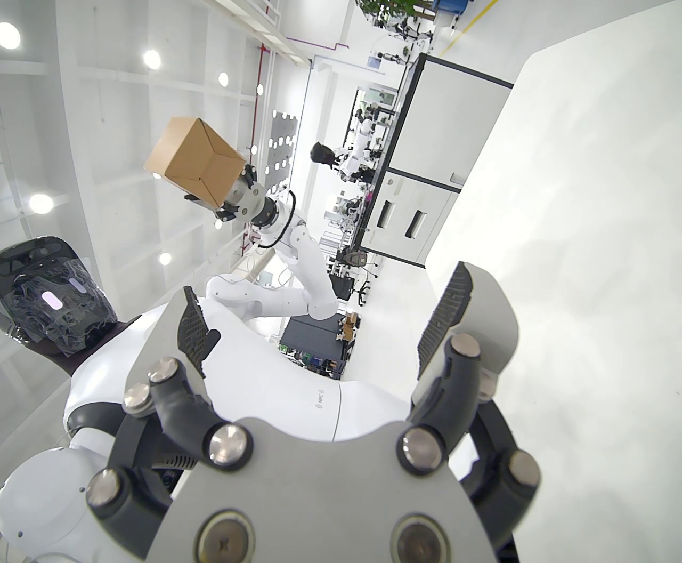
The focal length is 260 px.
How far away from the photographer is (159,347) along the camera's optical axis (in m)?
0.087

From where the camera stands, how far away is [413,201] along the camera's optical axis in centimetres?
107.9

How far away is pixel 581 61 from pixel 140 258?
4993mm

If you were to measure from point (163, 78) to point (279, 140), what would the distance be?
122.09 inches

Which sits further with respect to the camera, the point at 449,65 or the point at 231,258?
the point at 231,258

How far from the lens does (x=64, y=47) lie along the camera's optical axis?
2363mm

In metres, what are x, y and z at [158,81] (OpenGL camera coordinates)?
(-2.396, 2.679, -3.506)

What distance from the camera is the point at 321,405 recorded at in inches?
18.04

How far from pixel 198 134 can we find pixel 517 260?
0.514 m

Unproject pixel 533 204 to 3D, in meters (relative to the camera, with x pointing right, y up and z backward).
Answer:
(0.357, 0.112, -0.417)

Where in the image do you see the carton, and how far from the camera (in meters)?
(194, 162), 0.312 meters

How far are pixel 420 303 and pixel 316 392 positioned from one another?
2.383 metres

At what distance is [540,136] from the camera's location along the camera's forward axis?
0.438 meters

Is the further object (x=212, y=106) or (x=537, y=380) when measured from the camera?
(x=212, y=106)

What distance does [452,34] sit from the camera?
3.623 m

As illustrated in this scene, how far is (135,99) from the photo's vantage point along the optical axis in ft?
10.879

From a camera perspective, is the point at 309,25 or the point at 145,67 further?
the point at 309,25

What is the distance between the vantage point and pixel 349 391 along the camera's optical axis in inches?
20.05
